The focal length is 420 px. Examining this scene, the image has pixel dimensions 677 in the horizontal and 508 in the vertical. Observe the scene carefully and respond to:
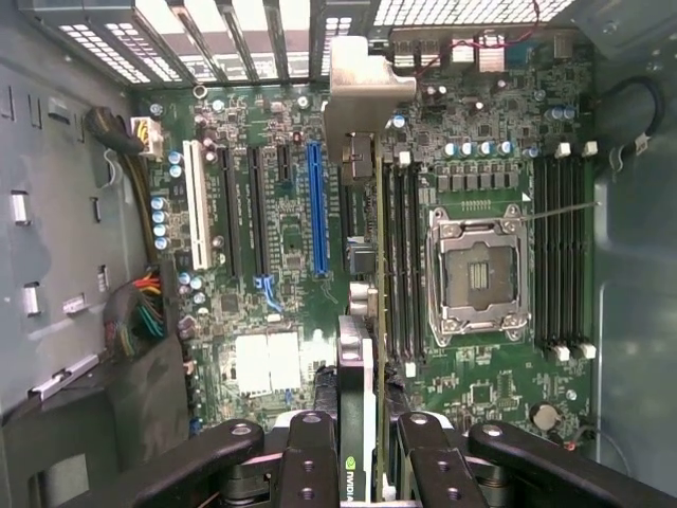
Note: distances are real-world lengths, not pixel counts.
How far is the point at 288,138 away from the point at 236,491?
24.0 cm

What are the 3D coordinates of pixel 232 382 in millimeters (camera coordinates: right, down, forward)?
(-77, 90, 304)

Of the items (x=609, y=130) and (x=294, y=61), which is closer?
(x=294, y=61)

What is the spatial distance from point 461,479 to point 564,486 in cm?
2.4

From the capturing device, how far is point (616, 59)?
251mm

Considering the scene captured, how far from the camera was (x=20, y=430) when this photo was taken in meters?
0.15

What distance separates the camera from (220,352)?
0.30m

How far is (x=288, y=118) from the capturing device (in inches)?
11.38

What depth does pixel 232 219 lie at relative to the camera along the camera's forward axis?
0.956 feet

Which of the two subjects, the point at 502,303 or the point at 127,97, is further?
the point at 502,303

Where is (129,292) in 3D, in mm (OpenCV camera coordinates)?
(-120, 19, 238)

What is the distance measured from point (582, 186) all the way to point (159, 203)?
30.2 cm

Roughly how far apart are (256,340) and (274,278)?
0.05 meters

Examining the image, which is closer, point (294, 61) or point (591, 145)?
point (294, 61)

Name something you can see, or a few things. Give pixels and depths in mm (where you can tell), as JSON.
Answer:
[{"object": "motherboard", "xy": [274, 275], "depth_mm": 299}, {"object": "gpu", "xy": [358, 360]}]

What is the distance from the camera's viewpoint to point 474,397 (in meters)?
0.32

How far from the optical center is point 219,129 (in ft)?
0.94

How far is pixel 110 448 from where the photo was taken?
0.18 m
